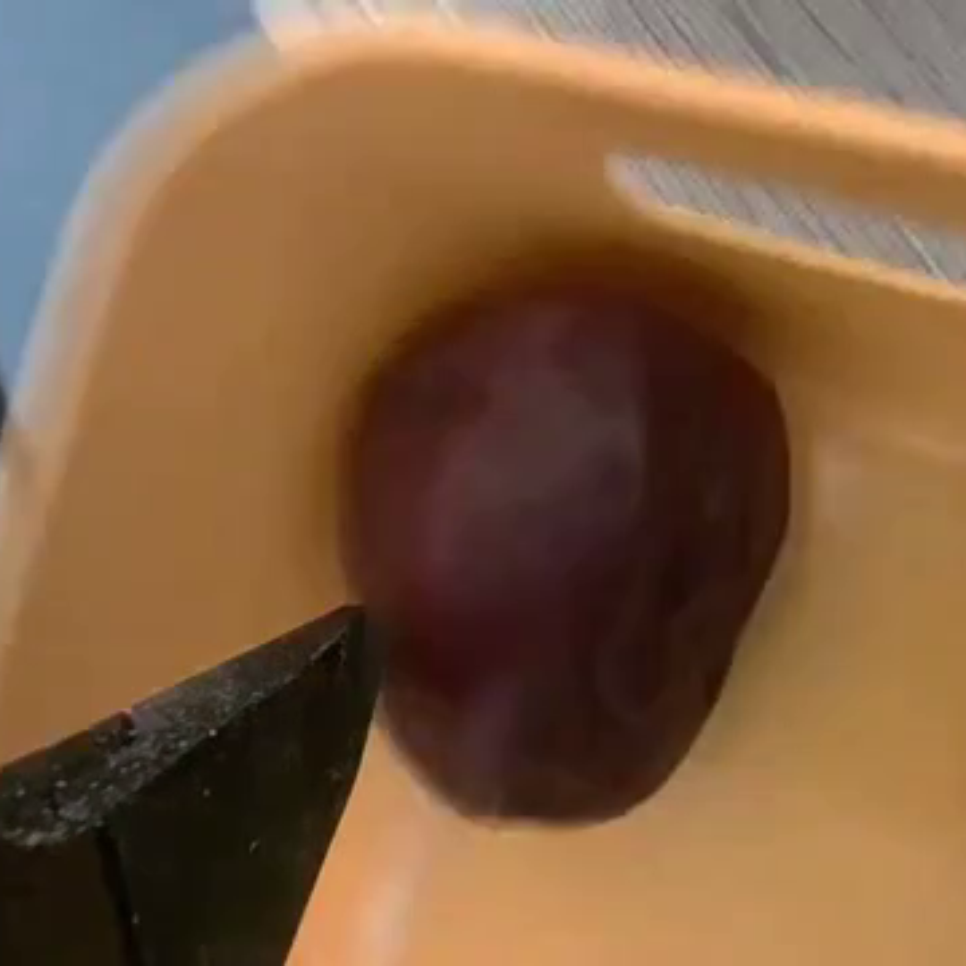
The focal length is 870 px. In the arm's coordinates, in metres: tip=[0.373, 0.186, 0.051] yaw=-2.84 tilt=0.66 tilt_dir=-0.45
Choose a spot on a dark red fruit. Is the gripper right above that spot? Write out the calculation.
Dark red fruit: pixel (564, 575)
Where the gripper would land: (763, 620)
Offset right in the image ≈ -0.015 m
Offset up in the image ≈ 0.008 m
Image right, in the arm's axes = (cos(yaw), sin(yaw)) = (cos(-2.84), sin(-2.84)) = (-0.955, -0.297)
Image up, in the arm's axes = (-sin(yaw), cos(yaw)) = (0.297, -0.955)
Move = offset right × image right + offset up × image up = -0.015 × (-0.955, -0.297) + 0.008 × (0.297, -0.955) = (0.017, -0.003) m
Goal = tip + move = (0.373, 0.186) + (0.017, -0.003) = (0.390, 0.183) m
Distance to move = √(0.017² + (-0.003)²) = 0.017 m
Lined up (within 0.02 m)? 0.017 < 0.02, so yes
